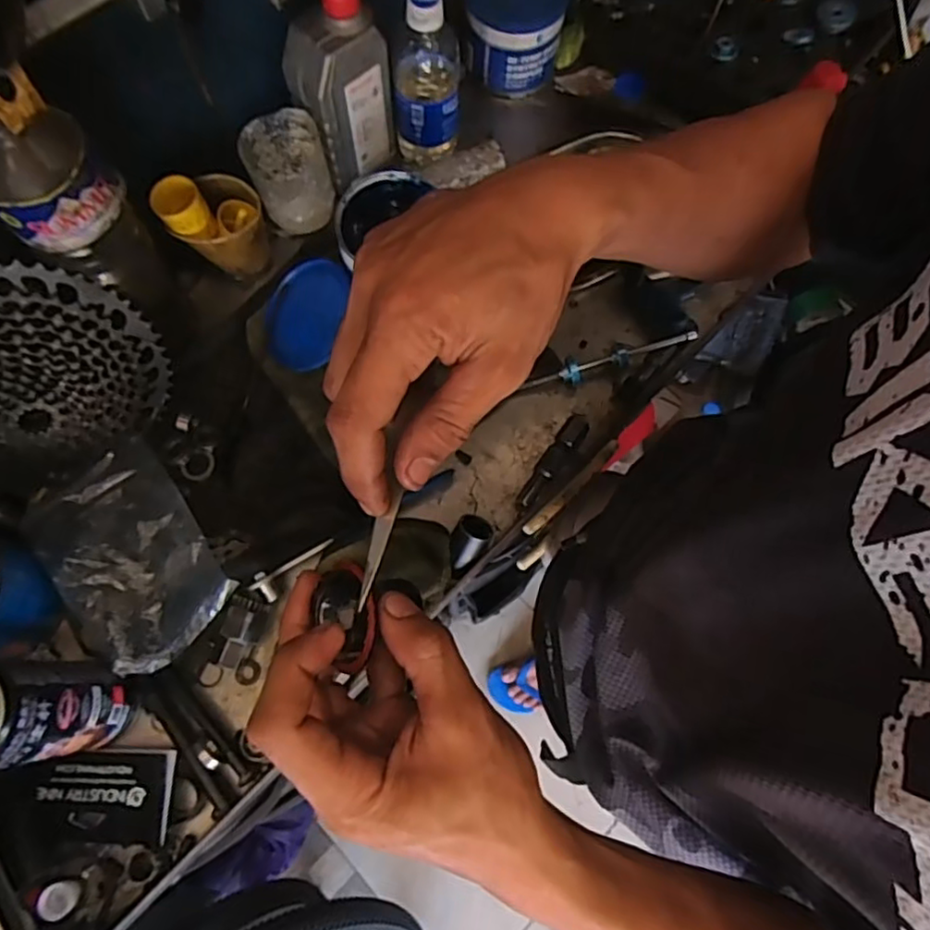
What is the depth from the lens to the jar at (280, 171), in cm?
59.0
